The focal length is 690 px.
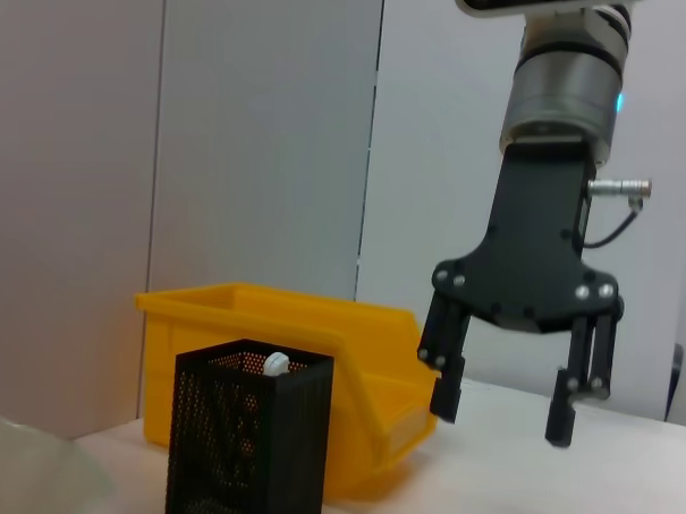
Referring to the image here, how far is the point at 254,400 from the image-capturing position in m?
0.383

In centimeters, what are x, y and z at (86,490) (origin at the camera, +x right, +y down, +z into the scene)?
(-13.3, 12.2, 36.1)

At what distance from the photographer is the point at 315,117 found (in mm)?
816

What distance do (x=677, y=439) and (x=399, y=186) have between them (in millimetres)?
448

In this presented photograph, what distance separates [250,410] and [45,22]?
31.1 cm

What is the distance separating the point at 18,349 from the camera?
19.58 inches

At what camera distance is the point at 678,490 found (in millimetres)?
568

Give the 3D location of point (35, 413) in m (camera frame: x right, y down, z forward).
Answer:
(-0.229, 0.117, 0.517)

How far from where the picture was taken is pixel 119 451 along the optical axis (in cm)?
53.7

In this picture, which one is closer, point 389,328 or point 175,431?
point 175,431

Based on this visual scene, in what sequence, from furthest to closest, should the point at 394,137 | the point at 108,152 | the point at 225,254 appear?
the point at 394,137 > the point at 225,254 > the point at 108,152

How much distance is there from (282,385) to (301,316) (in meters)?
0.237

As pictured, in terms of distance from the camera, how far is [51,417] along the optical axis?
1.740ft

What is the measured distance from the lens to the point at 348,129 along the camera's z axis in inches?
35.06

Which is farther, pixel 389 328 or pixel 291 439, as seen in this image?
pixel 389 328

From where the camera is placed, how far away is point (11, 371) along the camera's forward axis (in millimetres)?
495

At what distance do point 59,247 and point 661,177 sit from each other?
25.61 inches
